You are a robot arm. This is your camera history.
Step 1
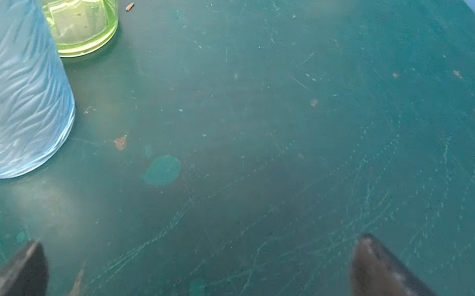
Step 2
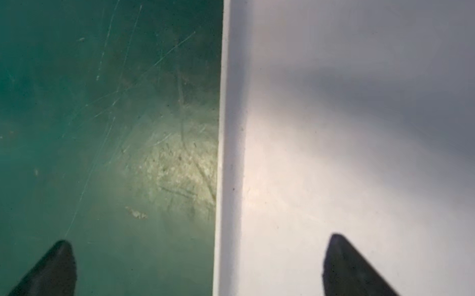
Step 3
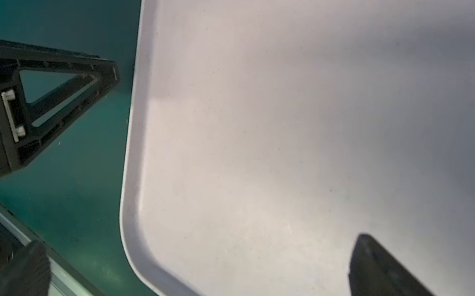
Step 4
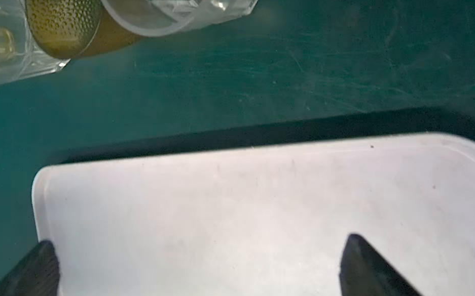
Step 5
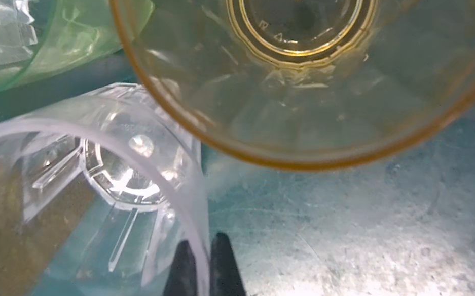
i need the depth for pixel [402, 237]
17.0 centimeters.
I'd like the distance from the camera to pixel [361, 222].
17.3 centimeters.
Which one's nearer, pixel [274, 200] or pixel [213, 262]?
Pixel [213, 262].
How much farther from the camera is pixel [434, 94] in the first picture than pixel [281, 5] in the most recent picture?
8.3 centimeters.
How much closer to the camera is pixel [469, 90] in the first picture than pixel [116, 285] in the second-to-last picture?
10.4 centimeters.
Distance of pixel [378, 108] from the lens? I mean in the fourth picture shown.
21.8 centimeters.
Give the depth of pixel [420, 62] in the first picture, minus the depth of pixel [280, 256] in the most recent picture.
5.7 centimeters.
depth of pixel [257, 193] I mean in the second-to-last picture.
26.0 centimeters.
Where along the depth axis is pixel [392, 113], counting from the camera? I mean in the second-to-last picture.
21.6 centimeters.
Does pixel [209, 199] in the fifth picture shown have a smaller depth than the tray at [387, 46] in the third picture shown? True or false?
False.
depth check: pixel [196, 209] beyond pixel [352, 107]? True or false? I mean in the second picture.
True.
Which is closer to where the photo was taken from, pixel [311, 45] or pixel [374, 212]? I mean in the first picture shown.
Pixel [374, 212].
